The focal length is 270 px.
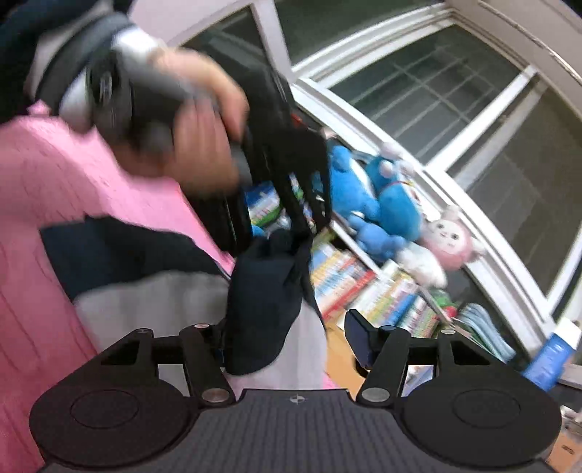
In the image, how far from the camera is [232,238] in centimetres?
21.7

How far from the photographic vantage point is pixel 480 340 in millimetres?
549

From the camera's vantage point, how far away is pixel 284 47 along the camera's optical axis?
0.74 m

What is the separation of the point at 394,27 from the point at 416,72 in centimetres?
26.1

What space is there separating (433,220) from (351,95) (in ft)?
2.12

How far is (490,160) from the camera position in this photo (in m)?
0.73

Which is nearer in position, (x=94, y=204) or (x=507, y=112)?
(x=94, y=204)

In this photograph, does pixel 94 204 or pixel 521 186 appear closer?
pixel 94 204

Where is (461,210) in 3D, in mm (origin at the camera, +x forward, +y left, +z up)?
(695, -489, 121)

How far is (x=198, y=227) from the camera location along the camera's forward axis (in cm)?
53.1

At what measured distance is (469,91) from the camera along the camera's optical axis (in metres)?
0.91

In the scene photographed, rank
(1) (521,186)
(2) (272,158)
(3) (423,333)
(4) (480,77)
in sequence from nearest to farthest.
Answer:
(2) (272,158)
(3) (423,333)
(1) (521,186)
(4) (480,77)

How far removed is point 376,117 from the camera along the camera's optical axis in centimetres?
95.1

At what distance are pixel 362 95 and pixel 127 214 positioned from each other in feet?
3.42

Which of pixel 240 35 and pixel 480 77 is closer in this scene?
pixel 240 35

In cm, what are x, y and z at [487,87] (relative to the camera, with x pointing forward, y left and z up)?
(89.5, -92.4, 79.1)

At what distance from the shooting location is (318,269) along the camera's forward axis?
0.62 m

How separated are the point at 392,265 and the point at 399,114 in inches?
27.05

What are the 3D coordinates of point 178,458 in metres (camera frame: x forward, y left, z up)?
(0.035, 0.021, -0.037)

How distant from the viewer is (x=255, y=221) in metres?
0.61

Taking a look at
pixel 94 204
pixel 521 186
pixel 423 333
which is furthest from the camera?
pixel 521 186

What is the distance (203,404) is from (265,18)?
36.23 inches

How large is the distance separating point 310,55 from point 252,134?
98.6cm
